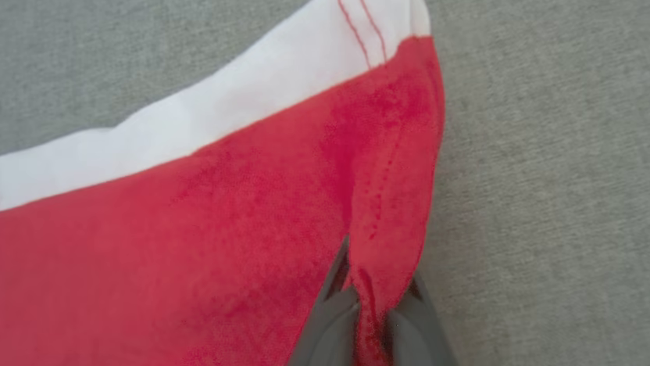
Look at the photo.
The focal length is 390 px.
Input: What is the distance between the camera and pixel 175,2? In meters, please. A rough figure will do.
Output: The depth of pixel 175,2 is 0.15 meters.
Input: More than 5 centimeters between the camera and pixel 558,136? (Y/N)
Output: Y
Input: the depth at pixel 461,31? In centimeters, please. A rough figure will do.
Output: Pixel 461,31 has a depth from the camera of 12 centimeters.
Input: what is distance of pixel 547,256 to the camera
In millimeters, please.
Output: From the lens, pixel 547,256 is about 99 millimeters away.
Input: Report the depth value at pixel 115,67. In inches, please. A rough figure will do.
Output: Pixel 115,67 is at a depth of 6 inches.
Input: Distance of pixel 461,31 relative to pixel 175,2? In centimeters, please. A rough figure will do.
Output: The vector from pixel 175,2 to pixel 461,31 has a length of 10 centimeters.
